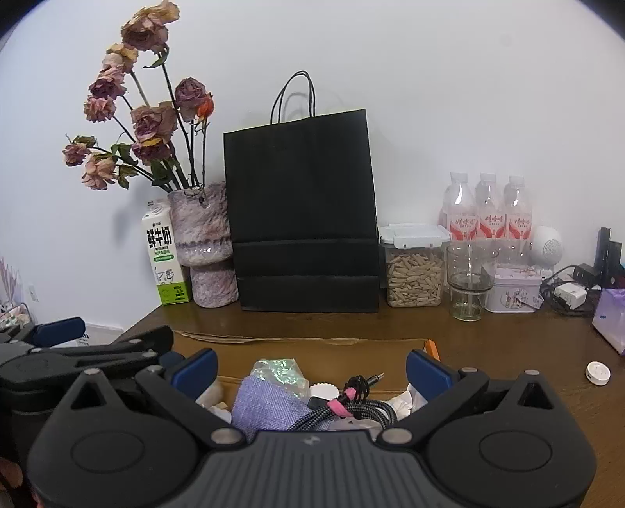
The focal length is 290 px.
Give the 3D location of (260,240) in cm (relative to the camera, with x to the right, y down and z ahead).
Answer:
(-9.3, -7.4, 50.3)

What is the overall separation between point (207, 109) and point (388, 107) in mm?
332

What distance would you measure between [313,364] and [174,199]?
1.323ft

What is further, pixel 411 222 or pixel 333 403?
pixel 411 222

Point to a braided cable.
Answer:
[351,406]

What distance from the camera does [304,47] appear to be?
0.446 meters

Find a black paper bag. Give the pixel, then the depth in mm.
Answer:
[304, 211], 467 mm

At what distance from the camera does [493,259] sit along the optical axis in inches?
17.84

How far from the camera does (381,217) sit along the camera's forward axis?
1.817ft

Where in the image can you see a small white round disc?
(597, 373)

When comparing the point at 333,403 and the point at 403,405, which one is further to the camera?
the point at 403,405

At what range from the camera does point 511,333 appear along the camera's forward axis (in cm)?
36.8

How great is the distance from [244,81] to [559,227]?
751mm

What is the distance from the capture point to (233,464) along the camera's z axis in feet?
0.151

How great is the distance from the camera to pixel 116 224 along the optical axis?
2.310 feet

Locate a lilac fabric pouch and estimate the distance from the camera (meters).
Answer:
[270, 403], 0.247 meters

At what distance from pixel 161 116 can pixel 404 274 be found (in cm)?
48.2

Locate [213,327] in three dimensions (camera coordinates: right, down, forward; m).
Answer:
(-0.182, 0.081, 0.502)

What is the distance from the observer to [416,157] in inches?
19.42

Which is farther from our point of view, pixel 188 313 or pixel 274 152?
pixel 188 313

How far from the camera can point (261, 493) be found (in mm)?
39

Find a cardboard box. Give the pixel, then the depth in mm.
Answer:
(312, 347), 300 mm
